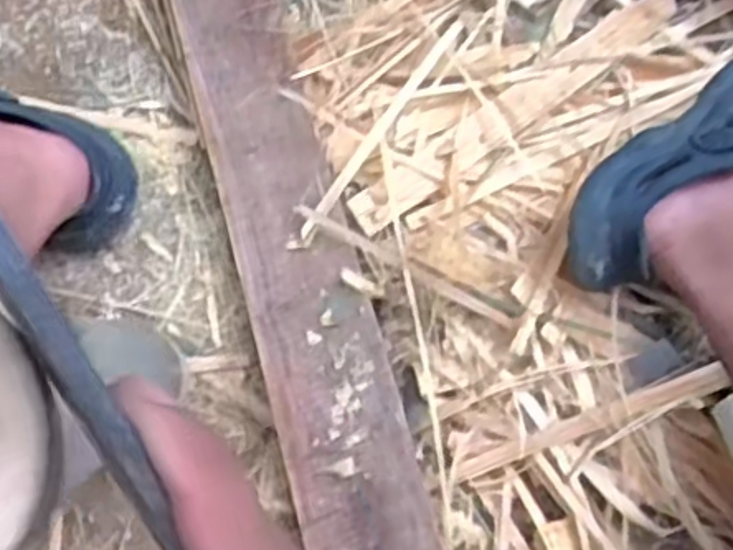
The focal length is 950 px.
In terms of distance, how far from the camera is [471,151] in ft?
2.318

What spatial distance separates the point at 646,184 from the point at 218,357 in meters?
0.314

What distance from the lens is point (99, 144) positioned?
66.6cm

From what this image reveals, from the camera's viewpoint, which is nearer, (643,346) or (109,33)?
(643,346)

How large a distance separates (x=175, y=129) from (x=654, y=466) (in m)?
0.421

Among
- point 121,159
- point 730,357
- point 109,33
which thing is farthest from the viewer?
point 109,33

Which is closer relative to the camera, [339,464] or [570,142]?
[339,464]

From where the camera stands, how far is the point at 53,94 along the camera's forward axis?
73.0cm

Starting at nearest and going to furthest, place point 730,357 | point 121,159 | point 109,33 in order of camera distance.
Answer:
point 730,357 → point 121,159 → point 109,33

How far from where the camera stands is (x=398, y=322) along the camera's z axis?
0.680 m

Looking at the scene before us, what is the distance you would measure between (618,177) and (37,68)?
0.454 metres

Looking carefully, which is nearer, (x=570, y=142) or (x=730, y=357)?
(x=730, y=357)

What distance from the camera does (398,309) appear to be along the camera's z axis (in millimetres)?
677

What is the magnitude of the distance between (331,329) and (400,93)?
185mm

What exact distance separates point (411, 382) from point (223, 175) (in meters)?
0.201

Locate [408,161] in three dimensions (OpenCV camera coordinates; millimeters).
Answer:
(31, -86, 709)

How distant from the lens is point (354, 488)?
62.2 centimetres

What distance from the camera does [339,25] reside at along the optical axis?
75.6 cm

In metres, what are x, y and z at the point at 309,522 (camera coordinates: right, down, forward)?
(-0.037, 0.158, 0.618)

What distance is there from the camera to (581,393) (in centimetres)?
64.5

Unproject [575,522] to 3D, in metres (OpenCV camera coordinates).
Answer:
(0.134, 0.159, 0.643)

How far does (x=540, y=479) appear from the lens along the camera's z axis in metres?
0.650

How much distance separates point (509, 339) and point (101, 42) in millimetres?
401
